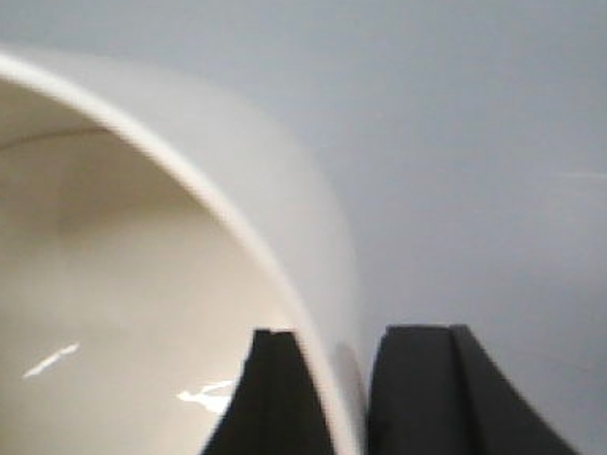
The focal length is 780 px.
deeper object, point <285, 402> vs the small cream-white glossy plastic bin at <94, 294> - the small cream-white glossy plastic bin at <94, 294>
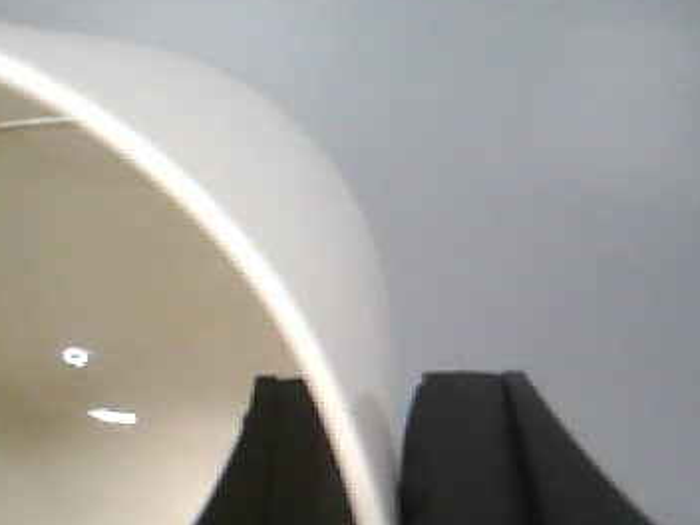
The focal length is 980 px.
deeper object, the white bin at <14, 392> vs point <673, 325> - point <673, 325>
